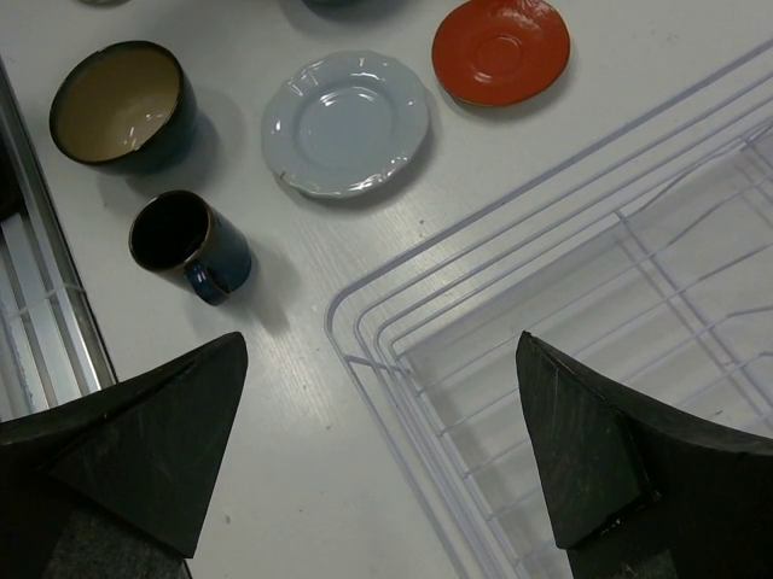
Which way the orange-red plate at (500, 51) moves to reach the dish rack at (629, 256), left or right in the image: right.
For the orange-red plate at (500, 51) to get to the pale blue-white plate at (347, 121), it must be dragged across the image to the left.
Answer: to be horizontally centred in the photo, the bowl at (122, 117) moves right.
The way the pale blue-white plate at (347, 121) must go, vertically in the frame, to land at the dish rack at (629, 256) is down.
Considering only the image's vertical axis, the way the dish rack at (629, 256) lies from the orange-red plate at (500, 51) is down.
